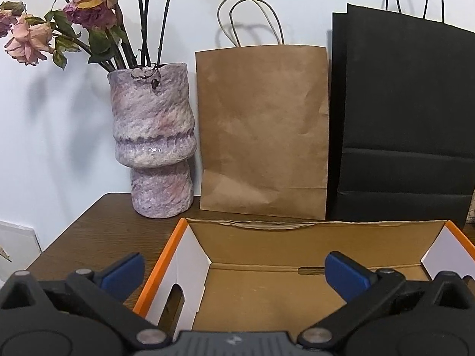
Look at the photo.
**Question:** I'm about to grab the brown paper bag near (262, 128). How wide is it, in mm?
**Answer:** roughly 206 mm

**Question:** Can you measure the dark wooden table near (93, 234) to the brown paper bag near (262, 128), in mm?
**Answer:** Straight line: 316 mm.

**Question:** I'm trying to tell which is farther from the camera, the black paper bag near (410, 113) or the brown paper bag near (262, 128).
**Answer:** Farther: the brown paper bag

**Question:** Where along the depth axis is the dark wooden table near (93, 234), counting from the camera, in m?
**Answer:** Close to 0.411 m.

